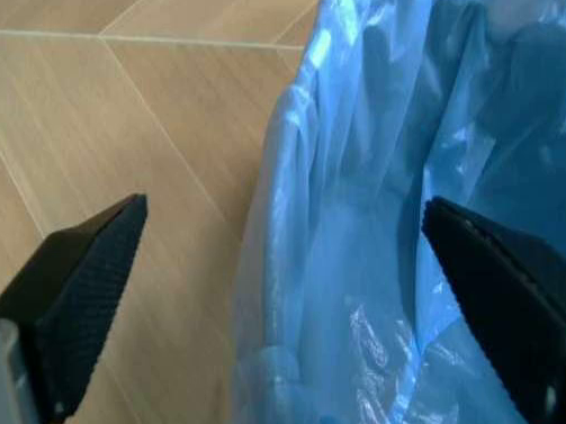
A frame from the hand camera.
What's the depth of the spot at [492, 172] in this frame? approximately 24.2 cm
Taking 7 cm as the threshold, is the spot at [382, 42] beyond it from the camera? yes
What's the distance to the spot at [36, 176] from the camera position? approximately 34.6 cm
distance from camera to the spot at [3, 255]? approximately 32.2 cm
